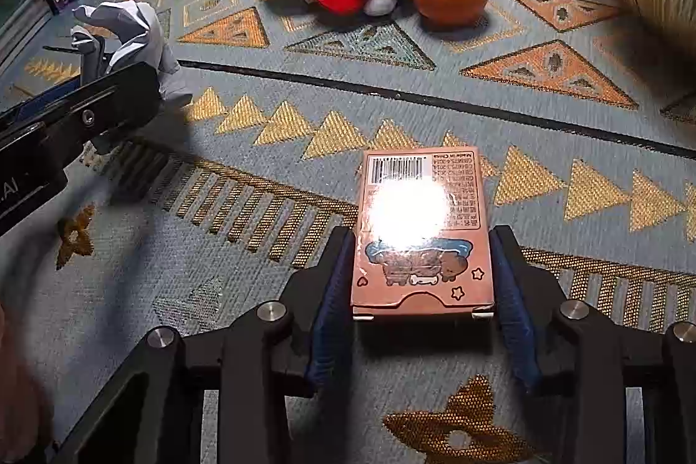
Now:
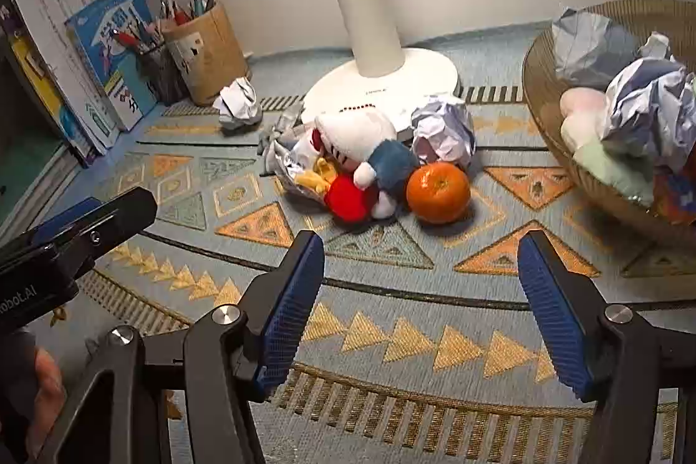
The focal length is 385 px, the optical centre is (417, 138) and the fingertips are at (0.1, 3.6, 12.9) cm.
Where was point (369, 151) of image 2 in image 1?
out of view
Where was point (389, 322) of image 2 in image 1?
[371, 125]
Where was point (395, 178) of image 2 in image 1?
out of view
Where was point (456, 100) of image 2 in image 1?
out of view
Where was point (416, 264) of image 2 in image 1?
[413, 64]
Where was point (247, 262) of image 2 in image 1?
[206, 65]
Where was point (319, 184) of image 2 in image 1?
out of view
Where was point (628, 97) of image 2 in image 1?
out of view
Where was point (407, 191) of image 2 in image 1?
out of view
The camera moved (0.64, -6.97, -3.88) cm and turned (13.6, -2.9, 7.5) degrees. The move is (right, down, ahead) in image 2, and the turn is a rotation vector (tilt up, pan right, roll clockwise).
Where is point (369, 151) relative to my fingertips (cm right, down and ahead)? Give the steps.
In image 1: out of view, so can't triangulate
Depth by eye ≈ 25.5 cm
Right of the camera = (x - centre x) × depth / focal length = (369 - 417) × 25.5 / 385 = -3.2 cm
Down from the camera = (y - centre y) × depth / focal length = (151 - 138) × 25.5 / 385 = 0.9 cm
Offset = (right, down, depth) - fingertips = (-3.2, 0.9, 25.5) - (0.1, 3.6, 12.9) = (-3.3, -2.7, 12.6) cm
Is that point where the fingertips would close? no
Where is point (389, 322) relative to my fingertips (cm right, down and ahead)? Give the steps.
In image 1: (371, 125)
Lens distortion: too large to triangulate
Depth by eye ≈ 20.1 cm
Right of the camera ≈ -1.6 cm
Down from the camera ≈ 10.5 cm
Offset = (right, down, depth) - fingertips = (-1.6, 10.5, 20.1) - (0.1, 3.6, 12.9) = (-1.7, 6.9, 7.2) cm
Is that point where the fingertips would close? no
